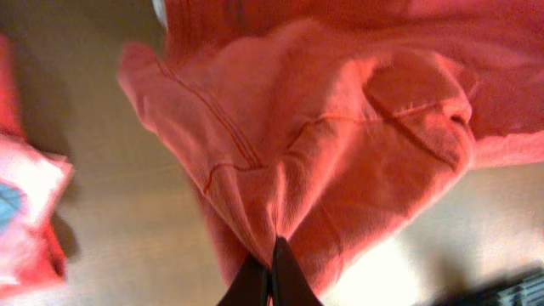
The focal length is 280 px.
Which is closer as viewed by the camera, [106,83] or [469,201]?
[106,83]

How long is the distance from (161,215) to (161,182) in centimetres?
4.0

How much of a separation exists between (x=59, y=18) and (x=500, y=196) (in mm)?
696

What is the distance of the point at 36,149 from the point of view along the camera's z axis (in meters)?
0.27

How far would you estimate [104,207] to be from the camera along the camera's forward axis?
29.5cm

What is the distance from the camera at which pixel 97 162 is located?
284 millimetres

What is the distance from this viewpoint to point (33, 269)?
257mm

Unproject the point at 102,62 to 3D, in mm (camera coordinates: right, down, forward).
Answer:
(-167, -90, 268)

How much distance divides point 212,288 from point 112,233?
0.14m

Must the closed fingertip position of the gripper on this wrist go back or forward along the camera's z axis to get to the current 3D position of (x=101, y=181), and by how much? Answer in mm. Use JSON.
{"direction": "forward", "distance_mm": 194}

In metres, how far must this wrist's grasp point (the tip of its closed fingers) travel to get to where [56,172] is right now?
0.27

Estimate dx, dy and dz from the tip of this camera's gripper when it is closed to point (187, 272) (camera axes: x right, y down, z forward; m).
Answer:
(-0.105, 0.113, 0.244)

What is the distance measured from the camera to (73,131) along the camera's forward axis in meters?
0.27

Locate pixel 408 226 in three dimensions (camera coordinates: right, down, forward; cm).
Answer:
(21.9, 11.8, 44.4)

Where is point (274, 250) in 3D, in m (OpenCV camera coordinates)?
(0.000, 0.028, 0.080)

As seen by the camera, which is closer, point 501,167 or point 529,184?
point 501,167

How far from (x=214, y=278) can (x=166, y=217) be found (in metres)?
0.10

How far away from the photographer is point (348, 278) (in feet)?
1.40

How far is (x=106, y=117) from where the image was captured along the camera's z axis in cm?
27.9

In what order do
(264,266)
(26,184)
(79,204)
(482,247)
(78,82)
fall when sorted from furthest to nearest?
(482,247) > (79,204) > (78,82) > (26,184) > (264,266)

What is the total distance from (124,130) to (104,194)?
0.236ft

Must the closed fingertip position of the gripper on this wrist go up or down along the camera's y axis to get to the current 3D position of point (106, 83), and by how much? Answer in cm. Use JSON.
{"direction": "up", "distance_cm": 10.3}

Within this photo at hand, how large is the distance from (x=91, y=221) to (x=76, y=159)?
6.9cm

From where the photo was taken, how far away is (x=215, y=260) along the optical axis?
0.35 meters

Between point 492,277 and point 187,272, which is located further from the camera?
point 492,277

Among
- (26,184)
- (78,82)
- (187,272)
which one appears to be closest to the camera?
(26,184)

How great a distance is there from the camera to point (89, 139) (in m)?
0.28
